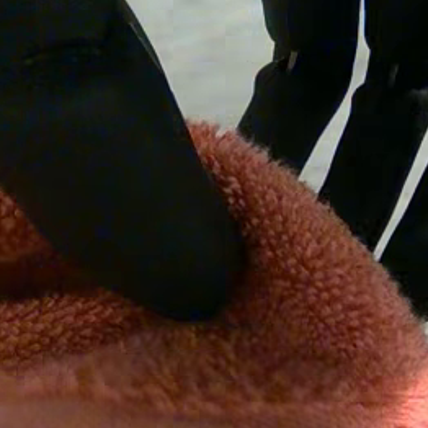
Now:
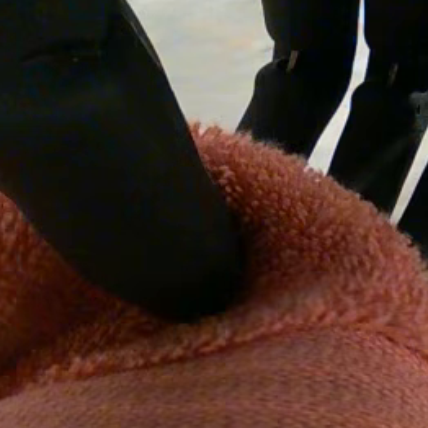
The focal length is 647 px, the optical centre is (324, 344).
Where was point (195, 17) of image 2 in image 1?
out of view
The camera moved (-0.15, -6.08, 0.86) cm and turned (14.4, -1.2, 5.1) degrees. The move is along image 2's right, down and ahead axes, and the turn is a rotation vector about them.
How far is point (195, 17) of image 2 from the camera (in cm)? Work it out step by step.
Match in image 1: out of view, so can't triangulate
Depth: about 80.9 cm
